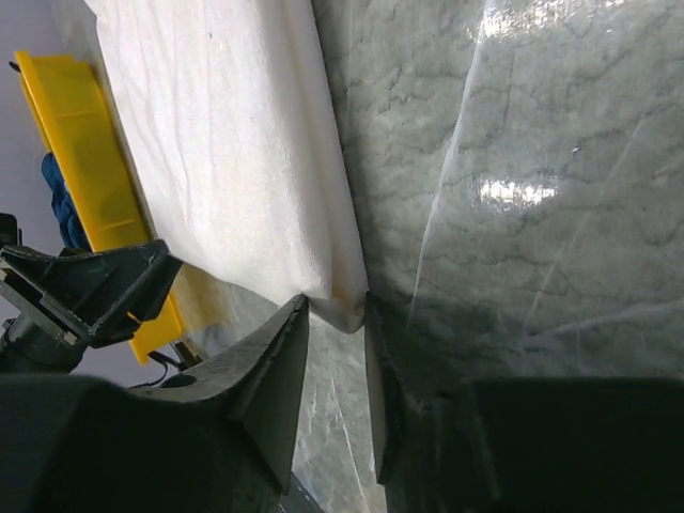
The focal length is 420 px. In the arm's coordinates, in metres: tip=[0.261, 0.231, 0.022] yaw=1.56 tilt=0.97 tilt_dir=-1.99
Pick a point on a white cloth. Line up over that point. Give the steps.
White cloth: at (219, 84)
Spot straight below the gripper: (335, 306)
Gap right in the image ≈ -0.060 m
Gap up in the image ≈ 0.067 m
Image right, in the arm's axes = (cos(yaw), sin(yaw)) = (cos(1.56), sin(1.56)) = (0.011, 1.000)
Image up, in the arm's axes = (-sin(yaw), cos(yaw)) = (-1.000, 0.011)
Move = gap right × image right + gap up × image up = -0.060 × (0.011, 1.000) + 0.067 × (-1.000, 0.011) = (-0.068, -0.059) m
Goal = tip + move = (0.261, 0.231) + (-0.068, -0.059) = (0.193, 0.172) m
Distance to move = √((-0.068)² + (-0.059)²) = 0.090 m
Lined up to begin with (within 0.02 m)? 0.090 ≥ 0.02, so no
